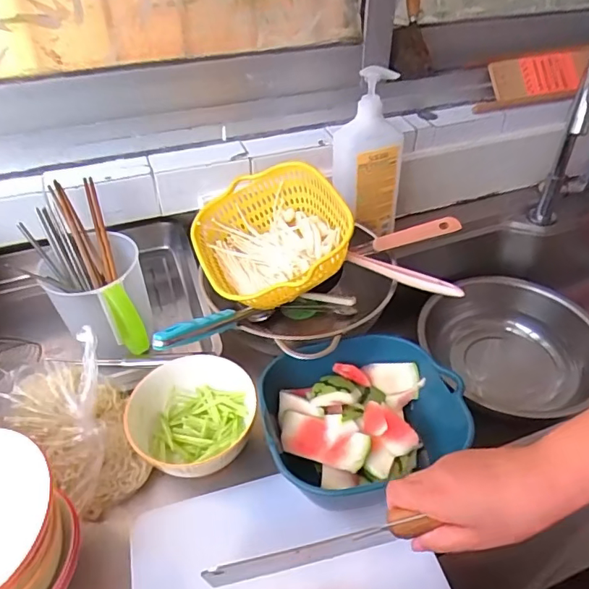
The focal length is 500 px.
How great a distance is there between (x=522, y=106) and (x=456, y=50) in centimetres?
16.3

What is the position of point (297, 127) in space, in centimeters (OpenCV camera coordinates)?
(0.4, -28.2, 84.2)

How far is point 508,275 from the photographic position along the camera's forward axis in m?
1.010

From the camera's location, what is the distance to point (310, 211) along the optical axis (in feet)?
2.385

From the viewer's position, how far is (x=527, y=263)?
100.9 centimetres

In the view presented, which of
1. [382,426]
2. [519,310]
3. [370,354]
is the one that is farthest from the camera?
[519,310]

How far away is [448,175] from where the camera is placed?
0.941 metres

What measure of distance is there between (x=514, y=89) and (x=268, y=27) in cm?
48.6

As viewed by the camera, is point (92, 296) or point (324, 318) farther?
point (324, 318)

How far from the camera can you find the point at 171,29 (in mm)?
711

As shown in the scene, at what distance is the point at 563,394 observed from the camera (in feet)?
2.642

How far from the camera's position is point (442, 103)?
36.23 inches

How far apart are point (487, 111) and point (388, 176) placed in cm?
29.0

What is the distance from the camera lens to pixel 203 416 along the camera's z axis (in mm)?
598

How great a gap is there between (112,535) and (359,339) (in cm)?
35.6

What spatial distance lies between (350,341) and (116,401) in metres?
0.292

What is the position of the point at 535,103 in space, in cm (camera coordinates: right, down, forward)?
(45.4, -36.2, 93.9)

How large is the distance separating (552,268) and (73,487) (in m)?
0.951

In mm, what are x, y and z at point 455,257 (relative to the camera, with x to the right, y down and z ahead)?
(309, -72, 955)

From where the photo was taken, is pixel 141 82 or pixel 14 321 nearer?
pixel 141 82

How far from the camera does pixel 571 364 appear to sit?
2.679 feet

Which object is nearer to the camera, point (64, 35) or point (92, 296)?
point (92, 296)

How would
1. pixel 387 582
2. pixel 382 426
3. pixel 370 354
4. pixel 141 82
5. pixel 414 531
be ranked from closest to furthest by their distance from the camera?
pixel 414 531 → pixel 387 582 → pixel 382 426 → pixel 370 354 → pixel 141 82
